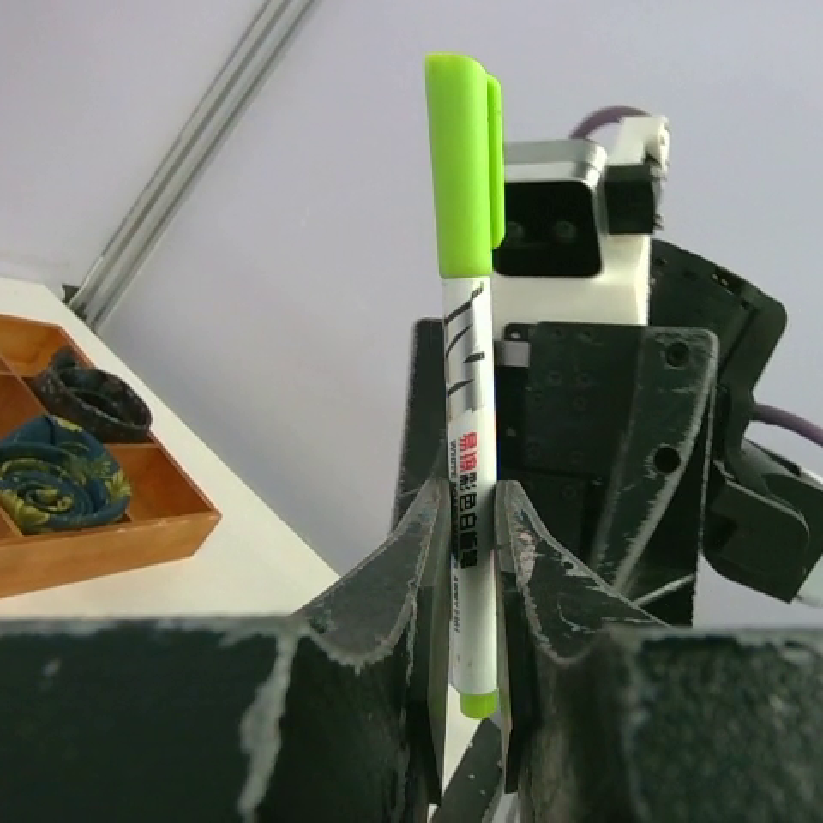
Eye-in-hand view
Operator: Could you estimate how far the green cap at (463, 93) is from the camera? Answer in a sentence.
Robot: The estimated depth of the green cap at (463, 93) from the camera is 12.4 centimetres.
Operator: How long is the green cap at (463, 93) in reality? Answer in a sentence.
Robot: The object referred to as the green cap at (463, 93) is roughly 4.0 centimetres long.
